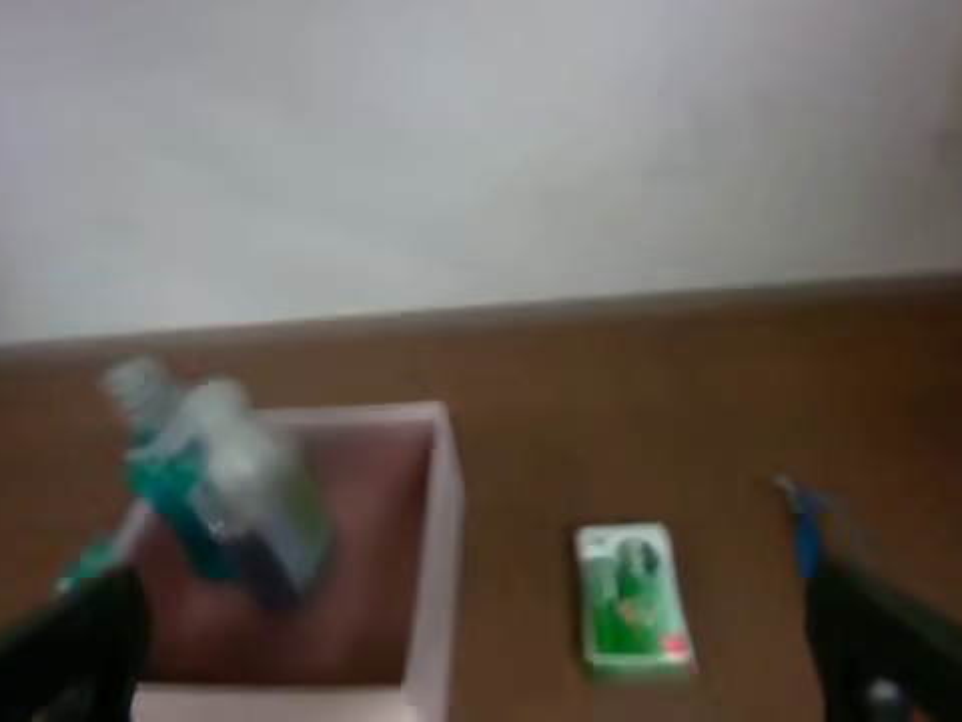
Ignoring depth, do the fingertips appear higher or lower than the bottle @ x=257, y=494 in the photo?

In the photo, the fingertips appear lower than the bottle @ x=257, y=494.

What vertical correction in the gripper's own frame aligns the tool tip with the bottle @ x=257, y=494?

For the arm to point straight at the bottle @ x=257, y=494, its up/down shift in the tool frame is 0.158 m down.

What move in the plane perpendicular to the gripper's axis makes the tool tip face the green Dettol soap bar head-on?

You'd go 0.098 m to the right and 0.225 m down.

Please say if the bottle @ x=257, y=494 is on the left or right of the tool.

Left, I think.

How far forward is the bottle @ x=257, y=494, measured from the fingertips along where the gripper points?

0.239 m in the pointing direction.

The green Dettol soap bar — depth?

It's about 0.364 m away.

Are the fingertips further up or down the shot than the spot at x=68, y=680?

The fingertips are further up in the shot.

